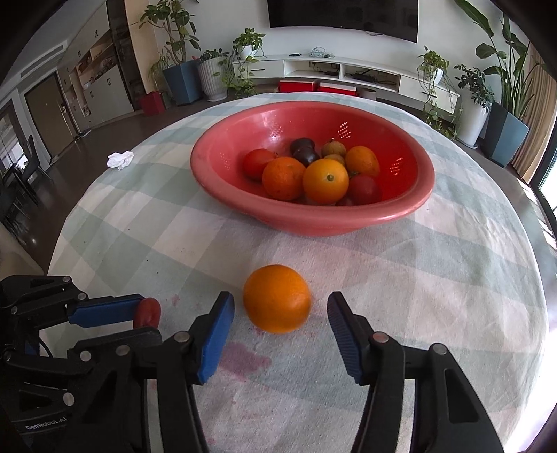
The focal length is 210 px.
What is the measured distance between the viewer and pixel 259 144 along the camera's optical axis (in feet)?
0.706

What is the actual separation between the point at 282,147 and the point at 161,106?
2731 millimetres

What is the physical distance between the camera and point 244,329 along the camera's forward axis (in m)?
0.127

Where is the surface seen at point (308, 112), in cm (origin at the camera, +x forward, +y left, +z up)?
(21.2, -3.4, 14.9)

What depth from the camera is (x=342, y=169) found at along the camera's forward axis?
0.474ft

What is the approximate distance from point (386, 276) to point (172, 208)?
0.671 ft

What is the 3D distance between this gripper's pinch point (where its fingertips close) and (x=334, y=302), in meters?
0.039

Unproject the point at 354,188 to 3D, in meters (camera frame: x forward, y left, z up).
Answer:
(0.162, -0.061, 0.044)

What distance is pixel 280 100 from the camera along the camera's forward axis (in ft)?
1.206

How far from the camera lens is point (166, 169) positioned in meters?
0.243

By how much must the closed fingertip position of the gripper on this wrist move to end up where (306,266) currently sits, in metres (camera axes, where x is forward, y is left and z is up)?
(0.021, -0.018, 0.019)

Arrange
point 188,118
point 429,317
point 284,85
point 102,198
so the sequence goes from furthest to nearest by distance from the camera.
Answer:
point 284,85, point 188,118, point 102,198, point 429,317

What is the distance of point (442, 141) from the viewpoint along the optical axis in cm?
26.2

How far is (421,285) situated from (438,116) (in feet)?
6.646

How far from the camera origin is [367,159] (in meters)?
0.171

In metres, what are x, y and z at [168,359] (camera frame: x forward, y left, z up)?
(0.060, 0.039, -0.042)

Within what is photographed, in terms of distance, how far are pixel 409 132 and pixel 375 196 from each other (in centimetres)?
23.1

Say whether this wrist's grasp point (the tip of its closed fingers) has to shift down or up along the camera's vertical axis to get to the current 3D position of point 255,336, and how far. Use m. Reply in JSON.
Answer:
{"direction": "down", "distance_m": 0.023}

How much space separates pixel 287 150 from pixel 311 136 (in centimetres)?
3.4

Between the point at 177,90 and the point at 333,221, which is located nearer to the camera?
the point at 333,221

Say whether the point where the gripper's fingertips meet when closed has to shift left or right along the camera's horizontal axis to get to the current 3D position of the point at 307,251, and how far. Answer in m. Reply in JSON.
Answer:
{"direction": "right", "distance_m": 0.020}

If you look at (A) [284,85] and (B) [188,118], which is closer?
(B) [188,118]

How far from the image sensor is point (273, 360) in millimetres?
114

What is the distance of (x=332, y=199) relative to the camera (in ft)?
0.489

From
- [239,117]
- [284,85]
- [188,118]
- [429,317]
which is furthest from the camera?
[284,85]

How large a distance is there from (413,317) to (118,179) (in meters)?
0.396

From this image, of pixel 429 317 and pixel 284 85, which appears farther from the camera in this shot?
pixel 284 85
